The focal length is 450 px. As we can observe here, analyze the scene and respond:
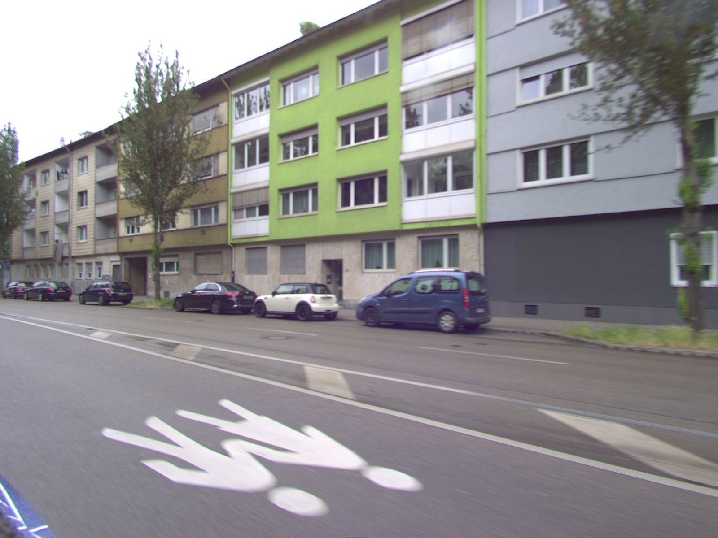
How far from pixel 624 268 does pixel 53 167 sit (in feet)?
157

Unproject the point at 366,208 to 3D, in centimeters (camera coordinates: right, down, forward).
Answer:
(34, -267, 2024)

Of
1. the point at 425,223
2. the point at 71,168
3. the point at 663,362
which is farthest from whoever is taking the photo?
the point at 71,168

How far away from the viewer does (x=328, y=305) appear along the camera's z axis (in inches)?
663

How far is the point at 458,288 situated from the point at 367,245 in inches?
297

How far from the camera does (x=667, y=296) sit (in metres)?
13.4

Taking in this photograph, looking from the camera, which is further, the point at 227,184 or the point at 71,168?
the point at 71,168

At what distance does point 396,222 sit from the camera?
18978mm

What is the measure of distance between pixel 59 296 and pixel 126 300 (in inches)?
349

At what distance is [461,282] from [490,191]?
550 centimetres

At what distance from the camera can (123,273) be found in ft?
114

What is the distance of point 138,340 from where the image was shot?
1060 cm

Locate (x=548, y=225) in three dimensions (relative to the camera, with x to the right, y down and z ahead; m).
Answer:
(6.58, -1.46, 15.59)

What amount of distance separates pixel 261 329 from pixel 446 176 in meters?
10.3

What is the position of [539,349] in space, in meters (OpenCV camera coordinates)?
(3.92, 1.69, 9.76)

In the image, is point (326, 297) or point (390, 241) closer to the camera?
point (326, 297)

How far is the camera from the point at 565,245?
1537cm

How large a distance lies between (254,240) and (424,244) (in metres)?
10.3

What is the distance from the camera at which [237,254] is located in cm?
2625

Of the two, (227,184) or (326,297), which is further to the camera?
(227,184)

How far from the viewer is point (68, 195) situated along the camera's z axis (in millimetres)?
39976

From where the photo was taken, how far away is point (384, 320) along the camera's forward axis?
46.2 ft

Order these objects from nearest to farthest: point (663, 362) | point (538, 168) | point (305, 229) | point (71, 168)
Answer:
point (663, 362) → point (538, 168) → point (305, 229) → point (71, 168)
